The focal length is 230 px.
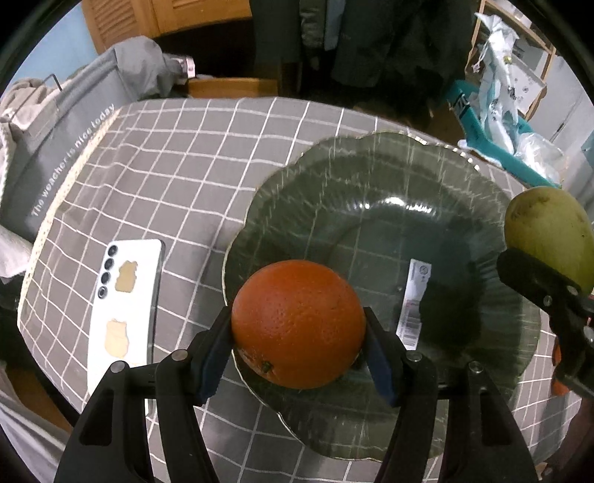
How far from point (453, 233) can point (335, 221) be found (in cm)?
11.2

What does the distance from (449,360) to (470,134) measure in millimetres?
424

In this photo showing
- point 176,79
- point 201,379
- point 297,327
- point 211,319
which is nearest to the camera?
point 201,379

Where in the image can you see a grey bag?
(71,123)

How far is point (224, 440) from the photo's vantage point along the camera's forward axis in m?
0.12

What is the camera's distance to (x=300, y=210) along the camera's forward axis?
0.598 ft

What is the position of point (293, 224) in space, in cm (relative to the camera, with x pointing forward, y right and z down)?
(18.0, -0.2, -2.1)

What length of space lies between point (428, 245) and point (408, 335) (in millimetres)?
81

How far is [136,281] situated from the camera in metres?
0.16

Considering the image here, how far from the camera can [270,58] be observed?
353mm

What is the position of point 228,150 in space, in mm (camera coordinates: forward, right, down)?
(218, -71, -106)

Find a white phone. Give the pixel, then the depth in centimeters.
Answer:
(124, 297), 15.4 centimeters

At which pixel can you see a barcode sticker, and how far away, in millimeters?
[414,305], 160 millimeters

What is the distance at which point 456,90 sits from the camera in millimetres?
323

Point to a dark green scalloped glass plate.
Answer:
(371, 186)

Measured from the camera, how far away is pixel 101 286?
155mm

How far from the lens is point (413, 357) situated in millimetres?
71

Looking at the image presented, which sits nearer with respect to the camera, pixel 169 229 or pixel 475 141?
pixel 169 229

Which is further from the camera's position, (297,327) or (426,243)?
(426,243)

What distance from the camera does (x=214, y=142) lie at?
22.1cm

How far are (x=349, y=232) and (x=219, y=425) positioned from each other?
0.19 meters

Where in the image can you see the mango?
(550, 230)

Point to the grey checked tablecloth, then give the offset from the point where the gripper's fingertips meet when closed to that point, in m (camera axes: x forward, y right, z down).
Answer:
[178, 167], offset (0.084, -0.128, -0.126)
